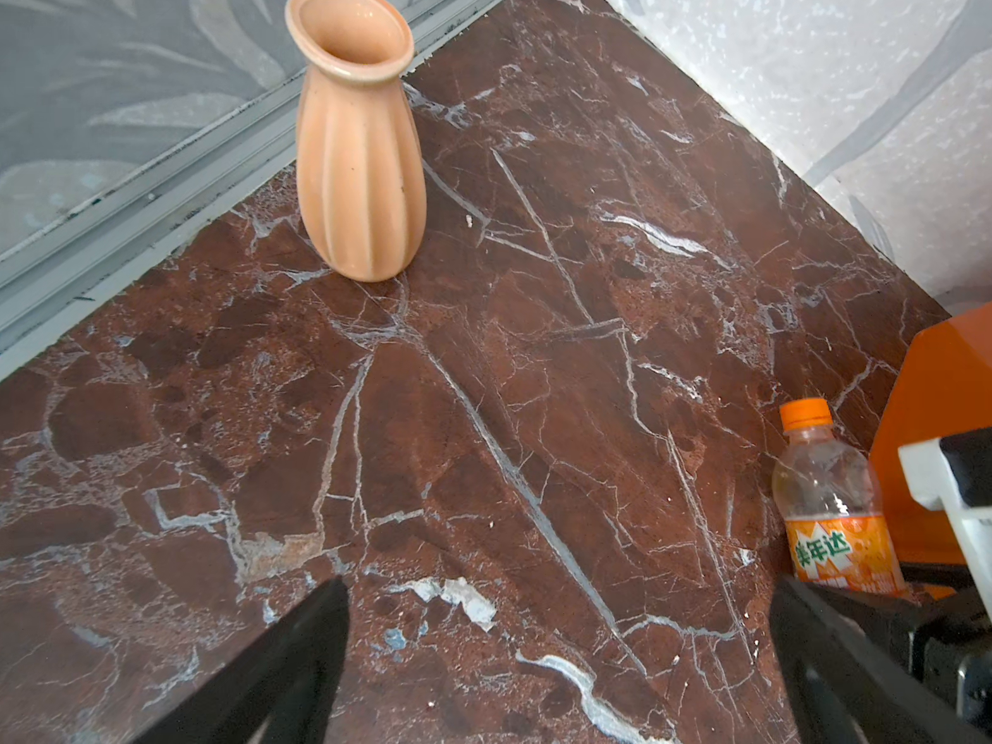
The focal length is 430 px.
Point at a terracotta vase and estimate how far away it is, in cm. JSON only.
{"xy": [355, 134], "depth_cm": 16.0}
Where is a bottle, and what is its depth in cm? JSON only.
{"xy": [823, 479], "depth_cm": 27.2}
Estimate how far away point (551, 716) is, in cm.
21.6
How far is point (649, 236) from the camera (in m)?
0.34
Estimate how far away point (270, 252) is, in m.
0.23
